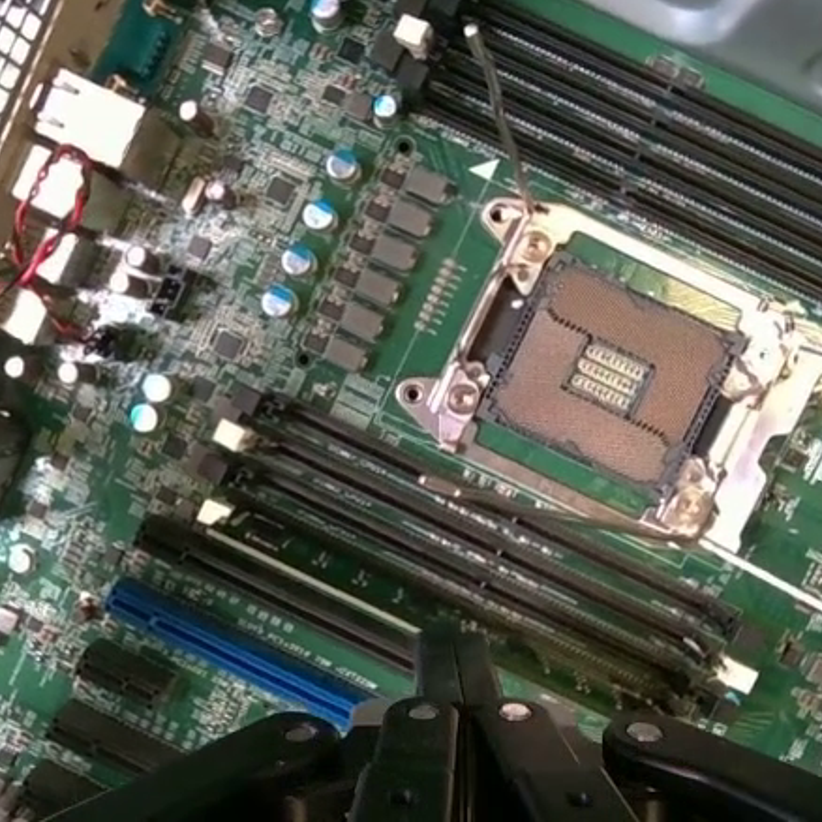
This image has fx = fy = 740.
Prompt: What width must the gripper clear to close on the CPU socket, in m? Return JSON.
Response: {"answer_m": 0.087}

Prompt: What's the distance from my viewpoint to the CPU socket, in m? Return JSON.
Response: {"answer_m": 0.208}

